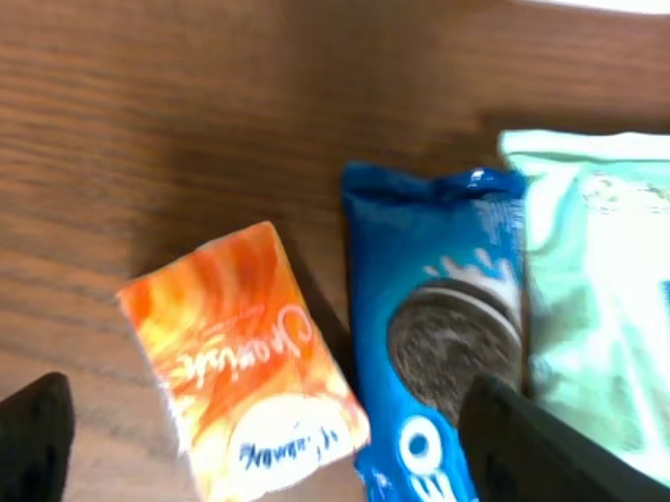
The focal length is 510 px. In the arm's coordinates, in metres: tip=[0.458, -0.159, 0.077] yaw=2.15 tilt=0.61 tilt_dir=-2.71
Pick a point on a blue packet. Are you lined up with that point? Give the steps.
Blue packet: pixel (434, 228)
Going straight down, the gripper lands at: (241, 365)
Gap right in the picture ≈ 0.060 m
Gap up in the picture ≈ 0.043 m
Picture right, in the arm's axes = (cos(yaw), sin(yaw)) = (cos(2.15), sin(2.15)) = (-0.547, 0.837)
Picture up, in the arm's axes = (-sin(yaw), cos(yaw)) = (-0.837, -0.547)
Move = gap right × picture right + gap up × picture up = 0.060 × (-0.547, 0.837) + 0.043 × (-0.837, -0.547) = (-0.069, 0.027) m
New position = tip + move = (0.458, -0.159) + (-0.069, 0.027) = (0.389, -0.132) m
Length of the move = √((-0.069)² + 0.027²) = 0.074 m
Lined up (within 0.02 m)? 0.074 ≥ 0.02, so no
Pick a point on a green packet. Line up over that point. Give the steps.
Green packet: pixel (643, 226)
Going straight down, the gripper lands at: (241, 365)
Gap right in the picture ≈ 0.118 m
Gap up in the picture ≈ 0.042 m
Picture right, in the arm's axes = (cos(yaw), sin(yaw)) = (cos(2.15), sin(2.15)) = (-0.547, 0.837)
Picture up, in the arm's axes = (-sin(yaw), cos(yaw)) = (-0.837, -0.547)
Move = gap right × picture right + gap up × picture up = 0.118 × (-0.547, 0.837) + 0.042 × (-0.837, -0.547) = (-0.100, 0.076) m
New position = tip + move = (0.458, -0.159) + (-0.100, 0.076) = (0.358, -0.083) m
Length of the move = √((-0.100)² + 0.076²) = 0.126 m
Lined up before the move (within 0.02 m)? 0.126 ≥ 0.02, so no
